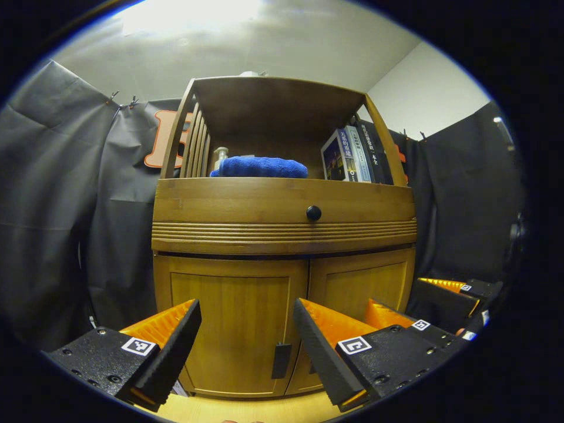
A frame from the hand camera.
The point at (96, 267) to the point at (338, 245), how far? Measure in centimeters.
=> 70.2 cm
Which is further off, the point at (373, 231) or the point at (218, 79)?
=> the point at (218, 79)
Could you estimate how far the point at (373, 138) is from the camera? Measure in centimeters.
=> 48.3 cm
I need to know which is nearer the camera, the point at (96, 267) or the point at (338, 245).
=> the point at (338, 245)
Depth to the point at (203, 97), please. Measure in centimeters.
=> 48.0 cm
